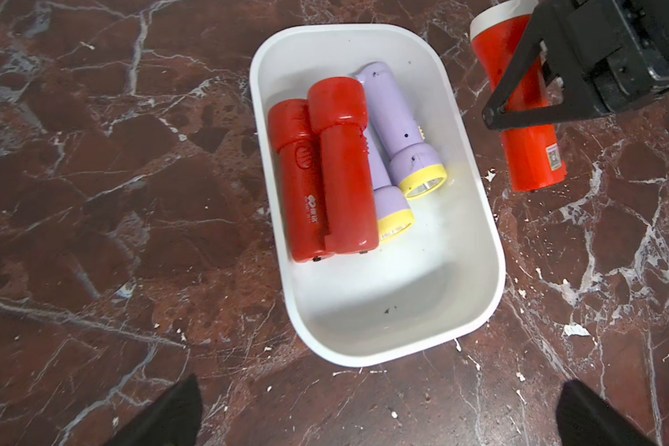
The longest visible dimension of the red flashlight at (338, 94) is 121 mm.
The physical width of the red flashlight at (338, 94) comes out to 34 mm.
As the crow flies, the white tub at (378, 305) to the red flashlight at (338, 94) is 164 mm.
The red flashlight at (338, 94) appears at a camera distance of 276 mm.
